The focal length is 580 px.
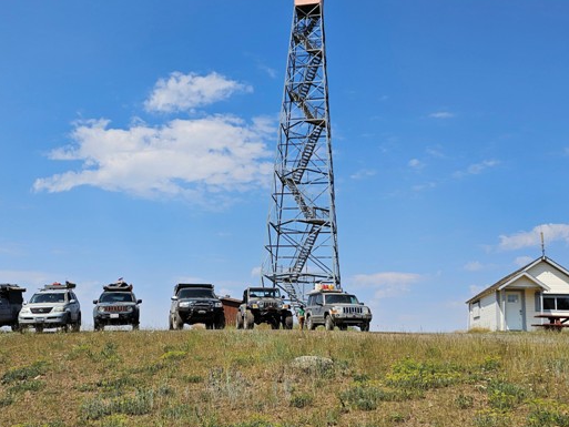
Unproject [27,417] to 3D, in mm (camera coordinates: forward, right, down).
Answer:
(10124, -4764, 3784)

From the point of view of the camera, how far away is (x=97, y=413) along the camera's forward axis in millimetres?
10048

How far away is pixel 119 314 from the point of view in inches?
1030

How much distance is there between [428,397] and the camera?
32.4 feet

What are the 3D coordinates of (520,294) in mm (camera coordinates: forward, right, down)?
(40396, 16057, 5634)

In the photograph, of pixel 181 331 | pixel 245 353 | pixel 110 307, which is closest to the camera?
pixel 245 353

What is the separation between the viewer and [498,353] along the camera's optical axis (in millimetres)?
12883

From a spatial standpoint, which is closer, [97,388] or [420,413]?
[420,413]

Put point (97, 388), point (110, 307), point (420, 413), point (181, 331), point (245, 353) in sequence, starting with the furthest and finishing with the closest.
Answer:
point (110, 307)
point (181, 331)
point (245, 353)
point (97, 388)
point (420, 413)

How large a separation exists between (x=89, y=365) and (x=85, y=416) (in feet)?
14.7

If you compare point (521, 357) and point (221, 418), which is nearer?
point (221, 418)

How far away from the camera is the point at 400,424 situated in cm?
866

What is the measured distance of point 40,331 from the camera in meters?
25.1

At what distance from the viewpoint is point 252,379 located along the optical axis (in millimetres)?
11798

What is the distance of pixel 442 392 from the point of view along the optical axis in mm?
10149

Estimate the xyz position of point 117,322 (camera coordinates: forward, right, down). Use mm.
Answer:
(26304, -7864, 5123)

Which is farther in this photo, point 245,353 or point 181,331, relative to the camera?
point 181,331

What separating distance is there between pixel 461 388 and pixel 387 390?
132cm

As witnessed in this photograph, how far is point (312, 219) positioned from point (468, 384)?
31.9 meters

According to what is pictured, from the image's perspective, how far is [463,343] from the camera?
48.1 feet

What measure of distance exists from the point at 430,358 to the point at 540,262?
1257 inches

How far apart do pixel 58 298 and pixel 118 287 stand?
308 centimetres

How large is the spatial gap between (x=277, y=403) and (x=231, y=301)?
91.0ft
